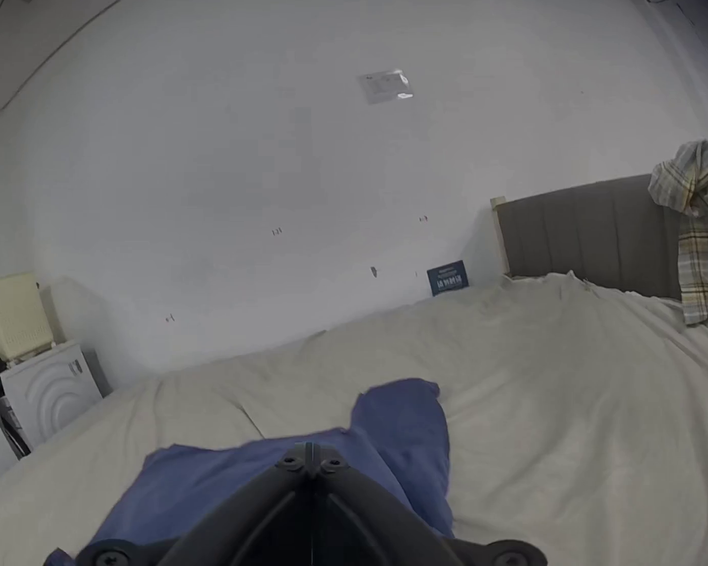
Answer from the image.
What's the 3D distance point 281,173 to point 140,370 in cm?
124.3 centimetres
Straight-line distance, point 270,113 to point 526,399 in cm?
135.4 centimetres
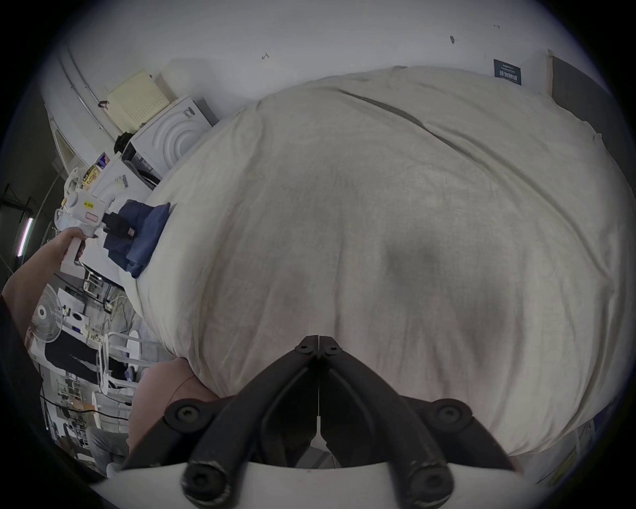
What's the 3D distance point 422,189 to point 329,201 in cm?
10.3 centimetres
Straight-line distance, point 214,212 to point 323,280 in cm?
23.6 centimetres
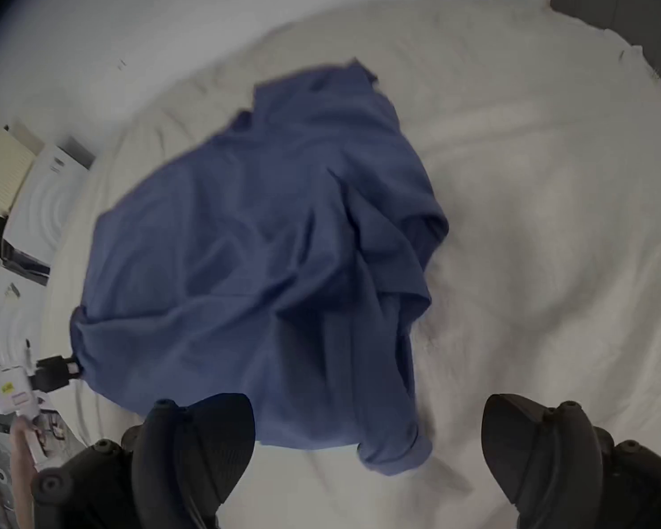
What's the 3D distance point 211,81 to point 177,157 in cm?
29.6 centimetres
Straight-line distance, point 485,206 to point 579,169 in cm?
11.5 centimetres
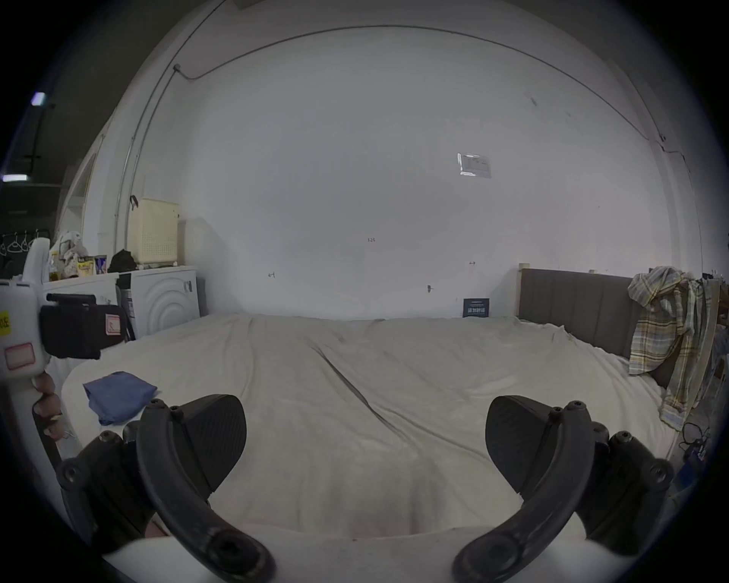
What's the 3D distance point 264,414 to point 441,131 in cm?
166.4 centimetres
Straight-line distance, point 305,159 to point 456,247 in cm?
110.0 centimetres
